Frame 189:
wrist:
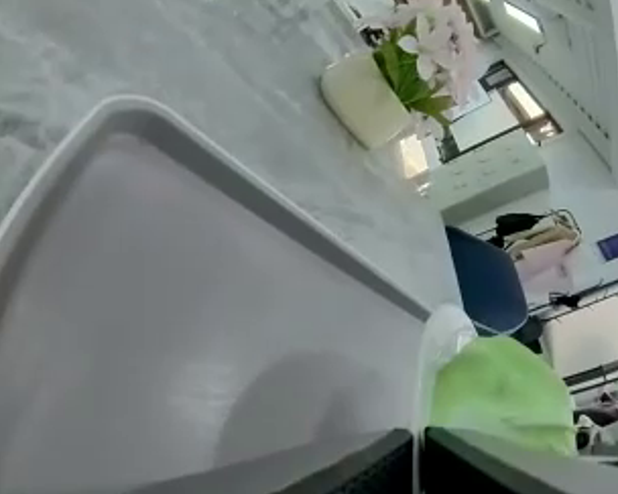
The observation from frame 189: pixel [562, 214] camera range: 2552 millimeters
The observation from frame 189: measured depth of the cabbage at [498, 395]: 105 millimeters
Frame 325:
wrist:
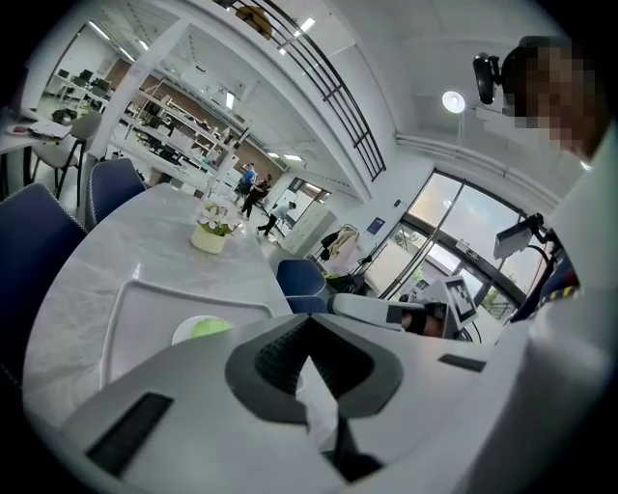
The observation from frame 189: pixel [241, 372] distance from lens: 145 millimeters
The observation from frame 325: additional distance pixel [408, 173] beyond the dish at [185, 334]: 3138 millimeters
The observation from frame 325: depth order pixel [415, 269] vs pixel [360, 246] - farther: pixel [360, 246]
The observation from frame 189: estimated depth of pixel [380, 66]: 342 millimeters
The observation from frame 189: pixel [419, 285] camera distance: 371 millimeters
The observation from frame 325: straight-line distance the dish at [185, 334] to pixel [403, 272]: 3081 millimeters
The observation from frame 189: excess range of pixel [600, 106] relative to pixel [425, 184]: 1717 millimeters
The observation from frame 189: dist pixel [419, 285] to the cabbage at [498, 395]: 273 millimeters
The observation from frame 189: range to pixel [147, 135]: 153 millimeters
